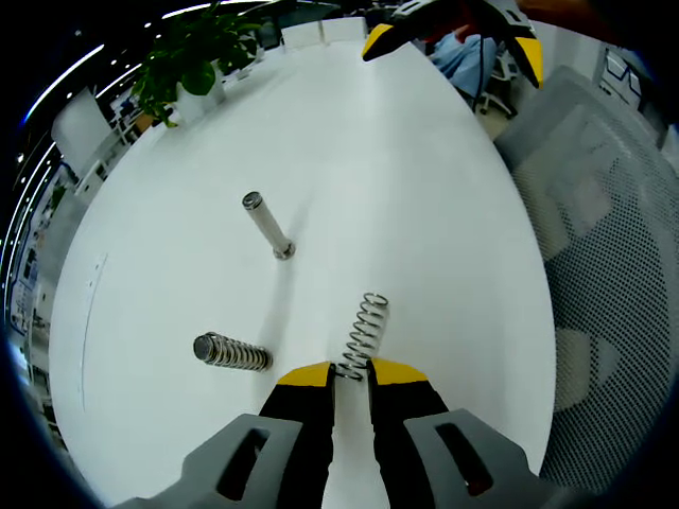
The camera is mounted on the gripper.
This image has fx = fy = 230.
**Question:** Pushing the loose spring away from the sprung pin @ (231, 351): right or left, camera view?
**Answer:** Right.

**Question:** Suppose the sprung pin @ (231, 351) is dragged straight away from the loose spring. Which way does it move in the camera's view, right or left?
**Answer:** Left.

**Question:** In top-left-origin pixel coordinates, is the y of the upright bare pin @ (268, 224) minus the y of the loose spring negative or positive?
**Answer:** Negative.

